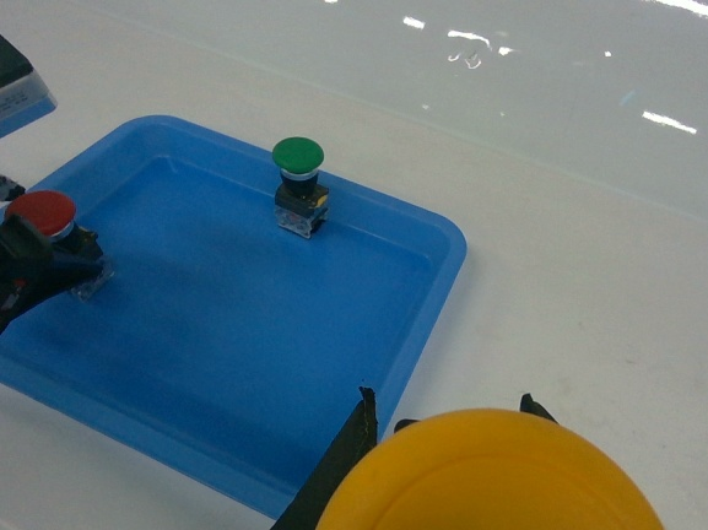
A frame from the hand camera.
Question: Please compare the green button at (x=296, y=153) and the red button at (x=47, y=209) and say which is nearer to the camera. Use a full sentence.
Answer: For the green button at (x=296, y=153) versus the red button at (x=47, y=209), closer to the camera is the red button.

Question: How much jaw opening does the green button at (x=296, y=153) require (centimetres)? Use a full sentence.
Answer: The green button at (x=296, y=153) measures 3.7 centimetres across.

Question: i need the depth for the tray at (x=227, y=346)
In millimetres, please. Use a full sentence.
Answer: The tray at (x=227, y=346) is at a depth of 345 millimetres.

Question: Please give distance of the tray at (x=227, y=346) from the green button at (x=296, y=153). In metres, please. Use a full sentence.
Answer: The real-world distance between the tray at (x=227, y=346) and the green button at (x=296, y=153) is approximately 0.149 metres.

